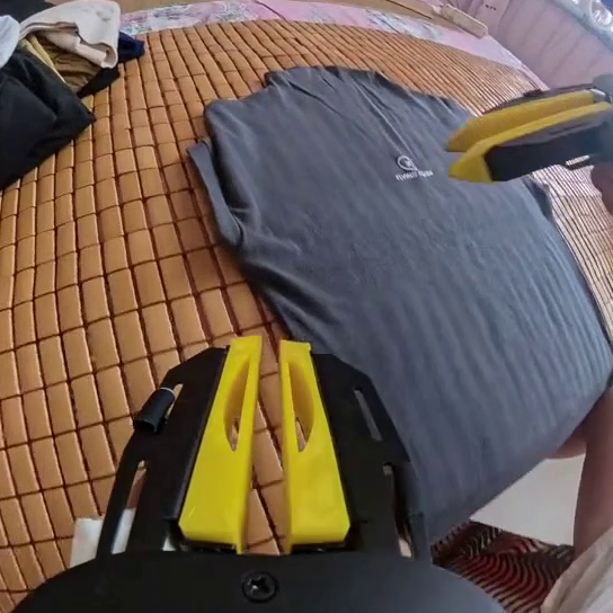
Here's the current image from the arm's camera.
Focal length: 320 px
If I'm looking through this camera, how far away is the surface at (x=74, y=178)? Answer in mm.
The surface at (x=74, y=178) sits about 256 mm away.
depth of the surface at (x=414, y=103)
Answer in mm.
425 mm, roughly.
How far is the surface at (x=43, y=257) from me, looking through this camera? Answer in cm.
22.1 cm from the camera.
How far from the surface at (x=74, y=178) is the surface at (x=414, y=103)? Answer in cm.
Best guess: 46.6 cm.
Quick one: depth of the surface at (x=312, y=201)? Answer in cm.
The camera is 29.8 cm from the surface at (x=312, y=201).
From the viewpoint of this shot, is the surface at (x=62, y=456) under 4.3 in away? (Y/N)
N.
